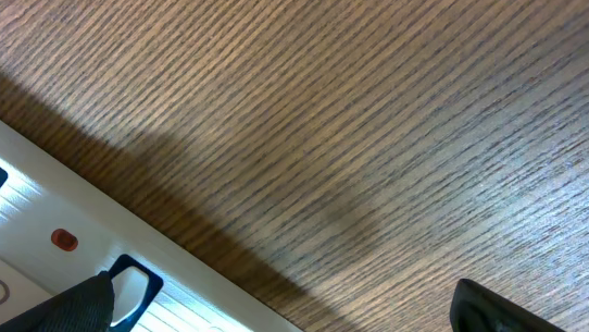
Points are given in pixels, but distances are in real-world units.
spatial distance the spot at 198,250 to the spot at 186,27 = 7.3 cm
the spot at 371,247 z-depth = 12.1 cm
depth at the spot at 150,94 = 11.0 cm
